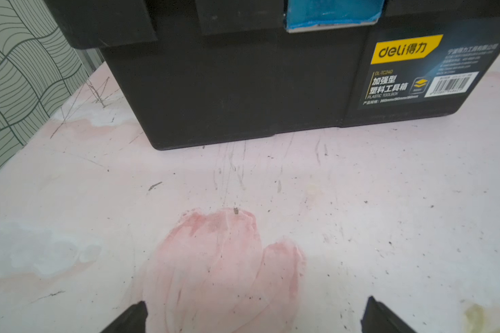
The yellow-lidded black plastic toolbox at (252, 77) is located 16.4 centimeters from the end effector's fingertips.
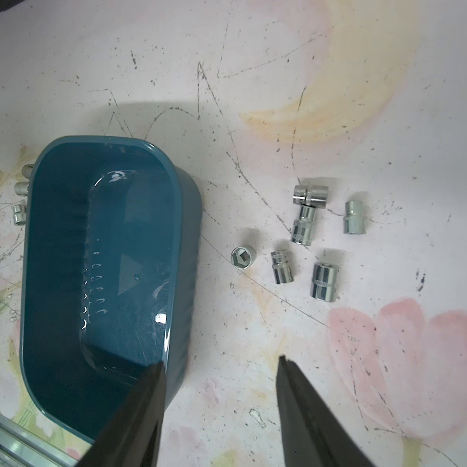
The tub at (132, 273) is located 21.2 centimeters from the end effector's fingertips.
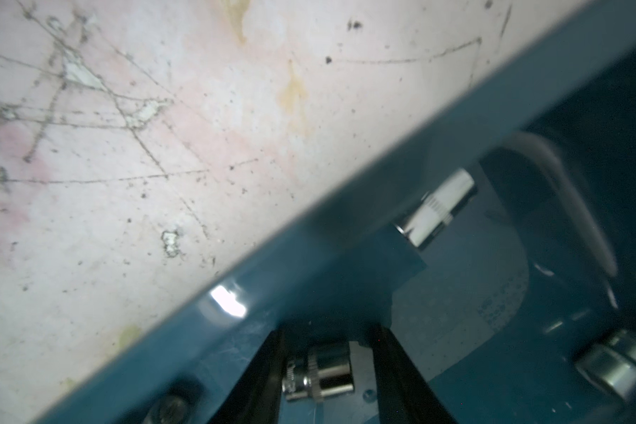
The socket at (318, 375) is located 1.1 centimeters from the end effector's fingertips.
